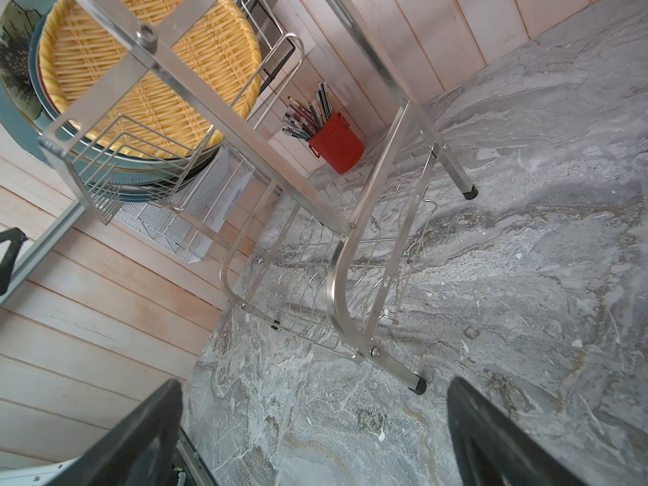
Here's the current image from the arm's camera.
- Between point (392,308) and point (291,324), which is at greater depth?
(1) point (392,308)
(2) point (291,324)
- 2
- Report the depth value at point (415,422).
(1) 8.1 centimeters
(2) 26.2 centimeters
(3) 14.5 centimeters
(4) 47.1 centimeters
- 2
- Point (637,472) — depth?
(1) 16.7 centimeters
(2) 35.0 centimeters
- 1
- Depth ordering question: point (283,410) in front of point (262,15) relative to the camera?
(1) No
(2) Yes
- 2
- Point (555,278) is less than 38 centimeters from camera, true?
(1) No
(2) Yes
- 2
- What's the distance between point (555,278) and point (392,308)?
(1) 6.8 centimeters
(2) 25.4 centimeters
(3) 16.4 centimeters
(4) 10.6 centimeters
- 3
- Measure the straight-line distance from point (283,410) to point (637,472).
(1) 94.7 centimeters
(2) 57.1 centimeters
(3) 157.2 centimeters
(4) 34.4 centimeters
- 4
